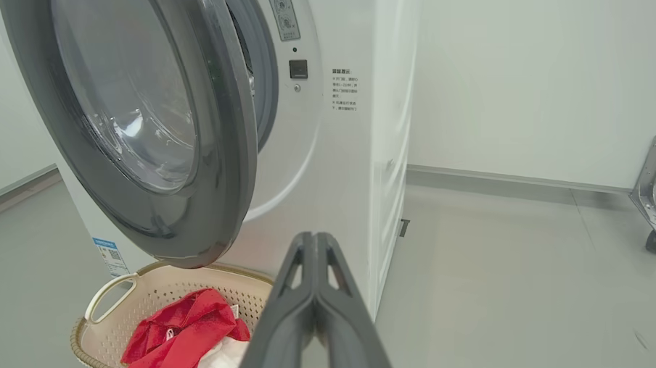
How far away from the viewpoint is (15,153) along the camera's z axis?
1.131 meters

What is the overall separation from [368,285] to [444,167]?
0.642 metres

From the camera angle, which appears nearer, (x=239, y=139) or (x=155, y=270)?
(x=239, y=139)

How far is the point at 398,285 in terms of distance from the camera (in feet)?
2.503

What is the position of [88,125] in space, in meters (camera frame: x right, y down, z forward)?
(-0.388, -0.096, 0.567)

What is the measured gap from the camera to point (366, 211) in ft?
1.577

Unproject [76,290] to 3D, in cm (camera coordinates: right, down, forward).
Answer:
(-59.6, 24.6, 77.2)

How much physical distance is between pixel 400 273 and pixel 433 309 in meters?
0.123

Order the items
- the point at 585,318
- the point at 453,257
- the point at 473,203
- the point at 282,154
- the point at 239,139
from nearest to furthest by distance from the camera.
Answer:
1. the point at 239,139
2. the point at 282,154
3. the point at 585,318
4. the point at 453,257
5. the point at 473,203

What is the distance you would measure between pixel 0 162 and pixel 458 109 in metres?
1.410

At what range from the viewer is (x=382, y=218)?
0.591m

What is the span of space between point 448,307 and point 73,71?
769 millimetres

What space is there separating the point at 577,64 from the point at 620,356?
2.085 ft

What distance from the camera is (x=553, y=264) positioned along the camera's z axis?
807mm

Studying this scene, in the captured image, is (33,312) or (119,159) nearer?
(119,159)

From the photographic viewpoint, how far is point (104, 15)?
1.689ft

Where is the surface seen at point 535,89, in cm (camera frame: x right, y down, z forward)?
(49.4, -22.4, 93.3)

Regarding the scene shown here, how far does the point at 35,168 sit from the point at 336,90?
129.3 cm

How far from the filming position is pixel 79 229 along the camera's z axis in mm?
1032

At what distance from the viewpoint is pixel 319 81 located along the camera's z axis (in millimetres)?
441

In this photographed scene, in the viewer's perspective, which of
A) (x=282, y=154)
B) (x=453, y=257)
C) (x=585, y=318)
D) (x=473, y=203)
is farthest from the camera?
(x=473, y=203)

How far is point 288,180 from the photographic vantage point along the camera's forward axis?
50.9 cm

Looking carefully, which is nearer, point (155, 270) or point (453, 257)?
point (155, 270)
